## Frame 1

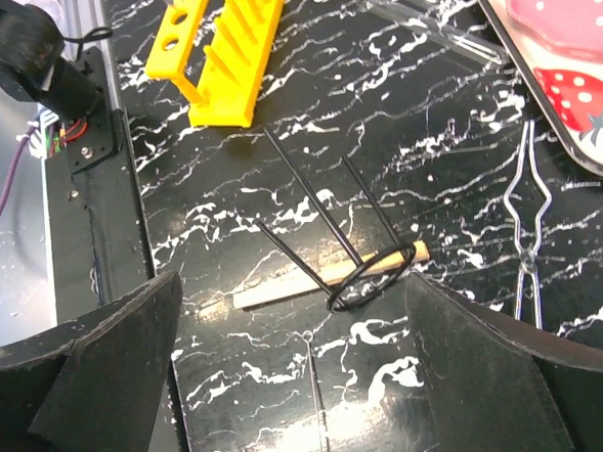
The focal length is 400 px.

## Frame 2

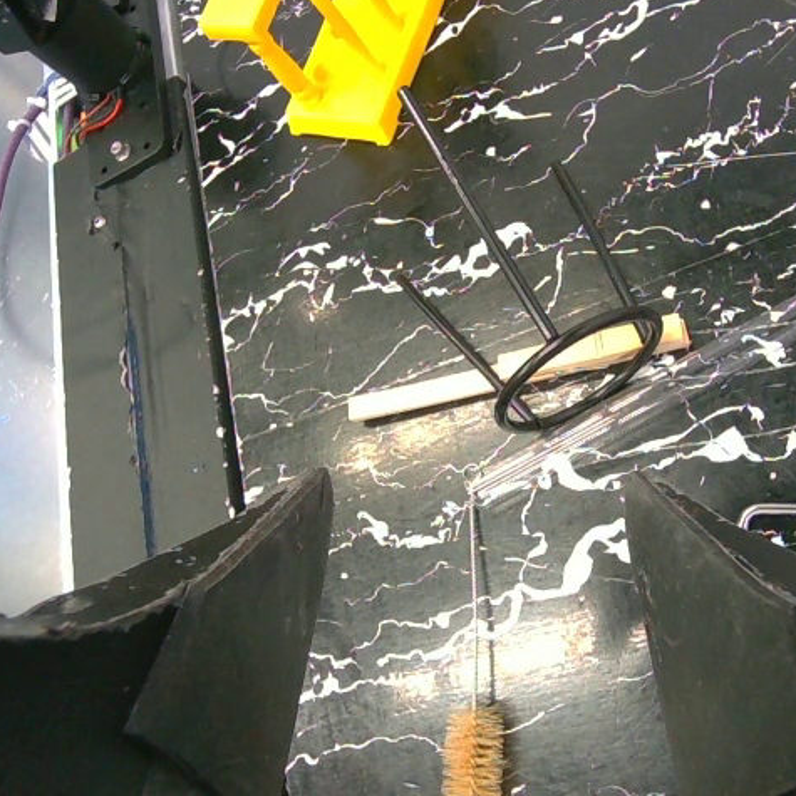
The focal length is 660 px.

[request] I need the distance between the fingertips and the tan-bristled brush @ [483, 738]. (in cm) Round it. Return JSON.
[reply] {"result_cm": 18}
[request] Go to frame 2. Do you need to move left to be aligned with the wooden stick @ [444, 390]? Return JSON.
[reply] {"result": true}
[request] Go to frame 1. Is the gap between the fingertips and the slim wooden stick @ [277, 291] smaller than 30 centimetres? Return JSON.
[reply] {"result": true}
